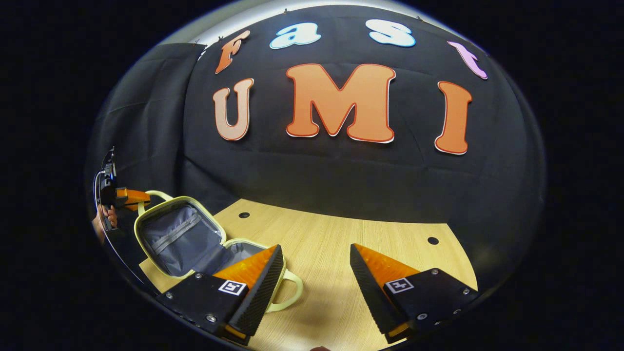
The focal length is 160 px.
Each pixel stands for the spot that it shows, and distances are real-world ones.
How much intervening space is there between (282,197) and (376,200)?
1.283 ft

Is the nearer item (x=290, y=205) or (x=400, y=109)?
(x=400, y=109)

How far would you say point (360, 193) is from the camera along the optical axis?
1.814ft

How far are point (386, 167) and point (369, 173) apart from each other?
6.3 centimetres

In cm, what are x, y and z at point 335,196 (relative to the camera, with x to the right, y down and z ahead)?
(8.0, 7.0, 59.0)

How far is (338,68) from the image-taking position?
370 millimetres

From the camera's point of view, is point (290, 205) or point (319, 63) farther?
point (290, 205)

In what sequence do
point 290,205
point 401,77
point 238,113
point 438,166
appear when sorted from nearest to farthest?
point 401,77 < point 438,166 < point 238,113 < point 290,205

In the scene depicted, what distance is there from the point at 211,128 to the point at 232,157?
22.7 centimetres

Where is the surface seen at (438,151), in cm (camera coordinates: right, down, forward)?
(41.1, -10.6, 38.8)

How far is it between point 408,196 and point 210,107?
1.020 m

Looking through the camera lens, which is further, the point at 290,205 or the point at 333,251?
the point at 290,205

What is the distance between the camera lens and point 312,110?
0.453 m

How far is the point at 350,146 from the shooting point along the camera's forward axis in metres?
0.474

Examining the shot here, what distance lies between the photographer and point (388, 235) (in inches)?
20.90

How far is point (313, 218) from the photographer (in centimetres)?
65.7

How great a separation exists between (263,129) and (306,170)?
0.245m

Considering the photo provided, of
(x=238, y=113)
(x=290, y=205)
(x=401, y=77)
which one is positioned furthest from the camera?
(x=290, y=205)

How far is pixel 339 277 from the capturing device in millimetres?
364

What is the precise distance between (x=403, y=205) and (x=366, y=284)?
1.765ft

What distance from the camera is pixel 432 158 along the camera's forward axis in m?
0.406

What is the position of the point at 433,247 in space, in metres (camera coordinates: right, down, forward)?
(0.460, 0.296, 0.414)

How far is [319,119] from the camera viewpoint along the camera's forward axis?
18.10 inches
